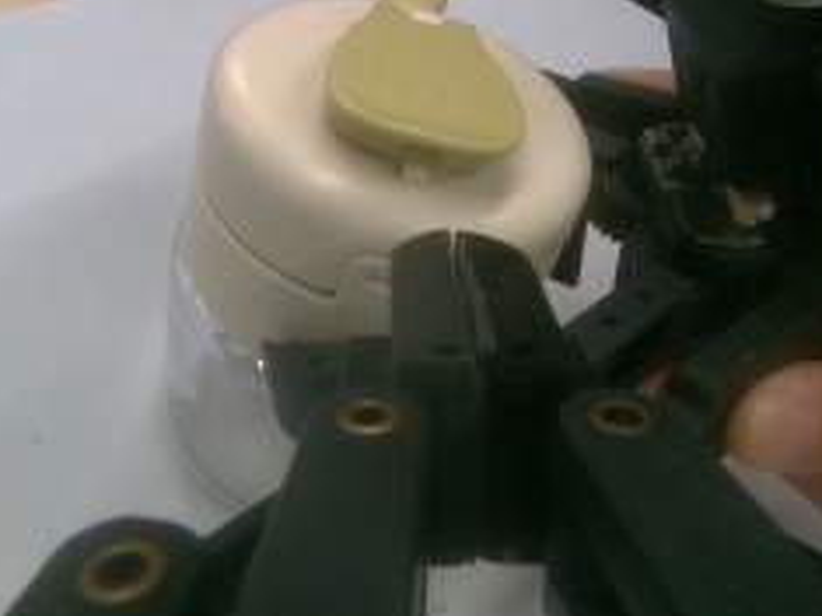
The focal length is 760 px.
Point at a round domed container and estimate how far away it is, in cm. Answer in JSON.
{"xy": [390, 134], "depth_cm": 12.1}
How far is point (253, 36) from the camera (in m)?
0.146
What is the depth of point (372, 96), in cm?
12.4
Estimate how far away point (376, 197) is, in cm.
12.4
